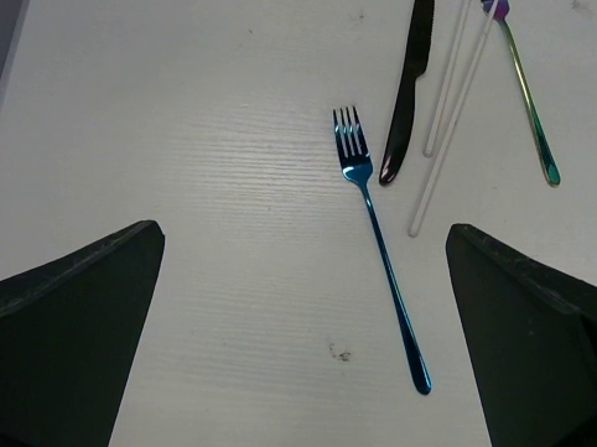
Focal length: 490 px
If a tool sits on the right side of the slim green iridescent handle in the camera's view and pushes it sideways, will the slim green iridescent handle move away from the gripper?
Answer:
No
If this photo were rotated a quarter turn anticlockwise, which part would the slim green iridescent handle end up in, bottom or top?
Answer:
Top
